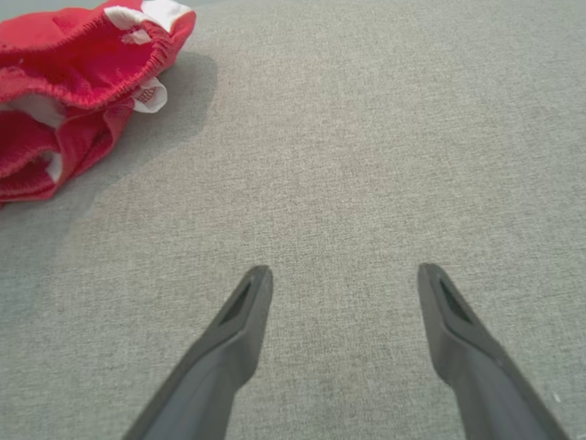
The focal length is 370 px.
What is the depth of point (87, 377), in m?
0.16
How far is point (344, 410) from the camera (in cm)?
15.0
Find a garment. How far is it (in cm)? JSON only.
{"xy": [18, 91], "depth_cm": 16.9}
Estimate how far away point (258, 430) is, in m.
0.15
